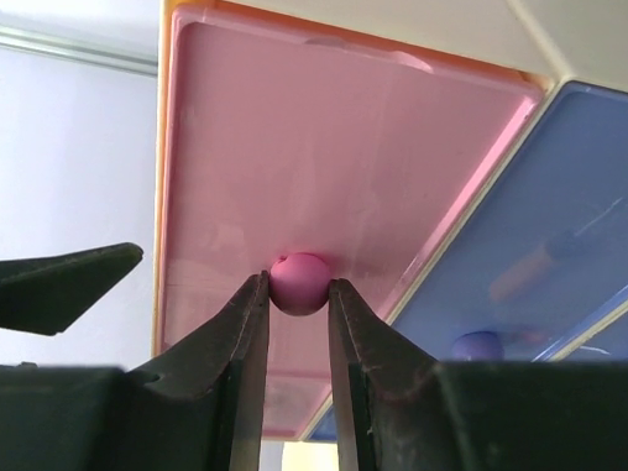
[request] In the actual world, the surface at (229,218) is how far from the pink drawer at (288,136)? Roughly is fine. Use a full sentence.
[reply] The direct distance between the surface at (229,218) and the pink drawer at (288,136) works out to 31 mm.
[request] In the actual world, the surface at (314,284) is how far from the surface at (27,265)? Roughly is fine. Use a full sentence.
[reply] The direct distance between the surface at (314,284) and the surface at (27,265) works out to 175 mm.
[request] In the actual world, the surface at (216,113) is how far from the surface at (361,141)? Roughly is fine. Use a full sentence.
[reply] The direct distance between the surface at (216,113) and the surface at (361,141) works out to 35 mm.
[request] In the actual world, the surface at (82,301) is how far from the surface at (199,208)? Roughly is fine. Use a full sentence.
[reply] The direct distance between the surface at (82,301) and the surface at (199,208) works out to 170 mm.
[request] Which one is closer up, the pink drawer at (288,136) or the surface at (27,265)? Use a full sentence.
[reply] Looking at the pink drawer at (288,136) and the surface at (27,265), the camera sits closer to the pink drawer at (288,136).
[request] I need to know: is the surface at (229,218) nearer the camera than the surface at (216,113) is? Reply YES or NO.
[reply] NO
